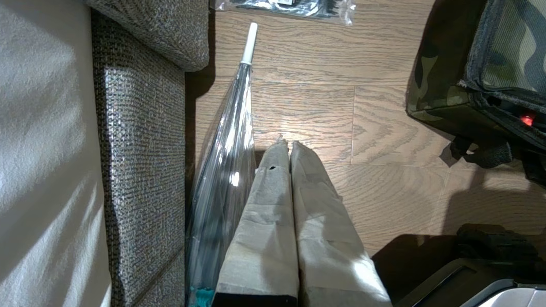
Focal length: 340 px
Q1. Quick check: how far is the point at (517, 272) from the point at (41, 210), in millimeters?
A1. Estimated: 423 mm.

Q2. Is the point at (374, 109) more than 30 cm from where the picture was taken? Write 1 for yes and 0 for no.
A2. 1

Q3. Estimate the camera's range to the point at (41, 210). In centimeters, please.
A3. Close to 17.0 cm.

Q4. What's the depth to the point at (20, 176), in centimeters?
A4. It's 15.4 cm away.

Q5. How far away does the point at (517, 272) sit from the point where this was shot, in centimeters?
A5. Looks like 34.5 cm.

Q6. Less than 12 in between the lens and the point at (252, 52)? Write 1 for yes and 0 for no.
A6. 0

